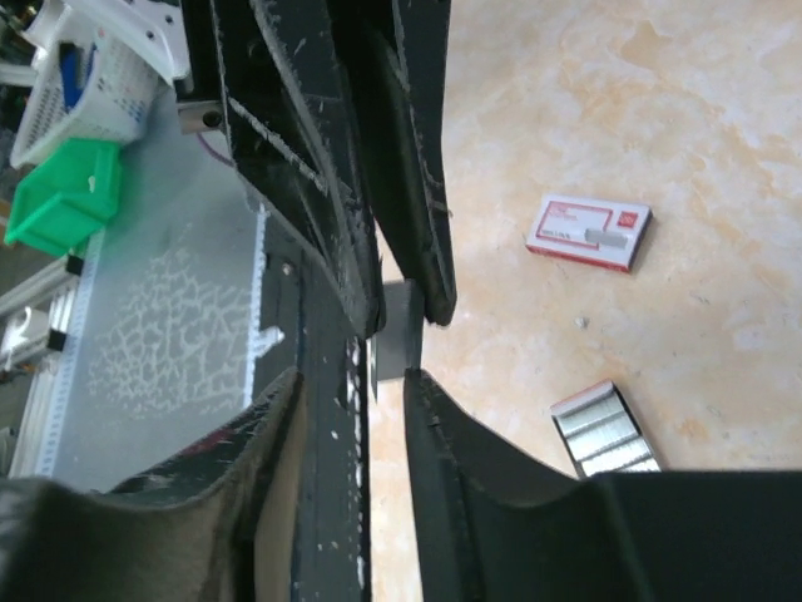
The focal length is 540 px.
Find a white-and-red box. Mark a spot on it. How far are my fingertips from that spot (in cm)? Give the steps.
Where the fingertips would meet: pixel (356, 380), depth ≈ 14.9 cm
White-and-red box: pixel (587, 228), depth ≈ 33.8 cm
Forward = object depth - fingertip depth = 33.8 - 14.9 = 18.9 cm
Right of the fingertips ≈ 13.9 cm
Down from the fingertips ≈ -6.8 cm
Total distance = √(forward² + right² + down²) = √(18.9² + 13.9² + (-6.8)²) = 24.4 cm
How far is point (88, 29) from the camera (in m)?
0.948
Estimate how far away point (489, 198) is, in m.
0.408
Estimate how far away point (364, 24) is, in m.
0.130
